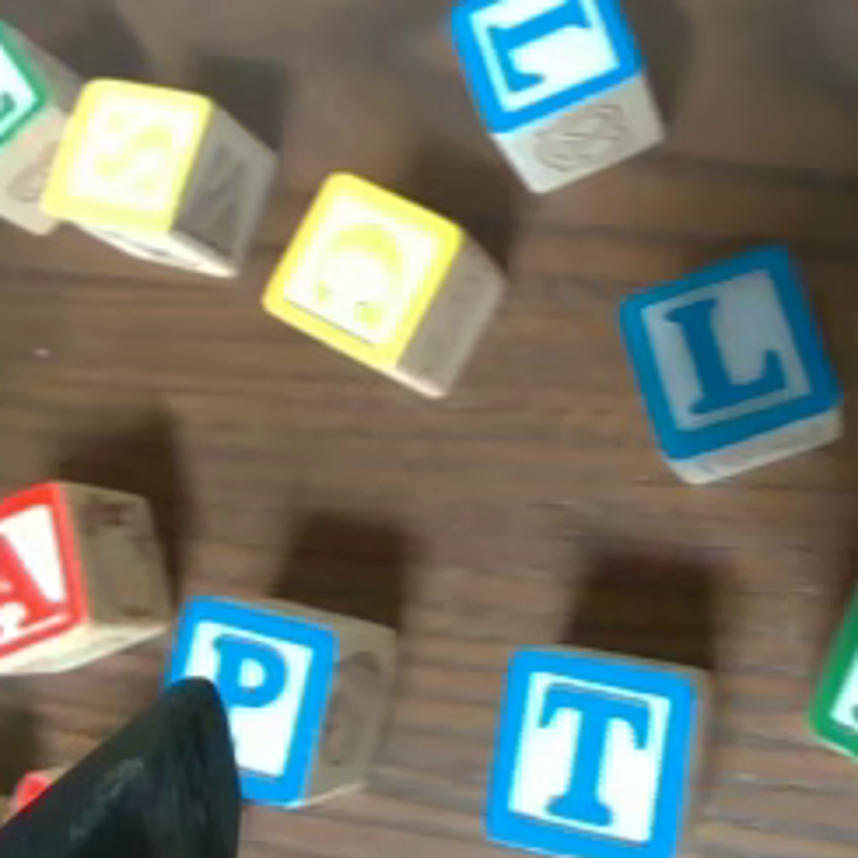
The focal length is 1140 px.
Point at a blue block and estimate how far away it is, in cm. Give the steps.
Position in the image: (600, 737)
Endpoints: (499, 744), (693, 777)
Apparent size = √((693 - 499)² + (777 - 744)²) = 197 px
Physical size ≈ 3.1 cm
Distance from the camera = focal length · physical size / apparent size = 1140 · 3.1 / 197 = 17.9 cm
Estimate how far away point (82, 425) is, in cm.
25.0
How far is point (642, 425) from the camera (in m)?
0.220
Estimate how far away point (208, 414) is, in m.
0.244
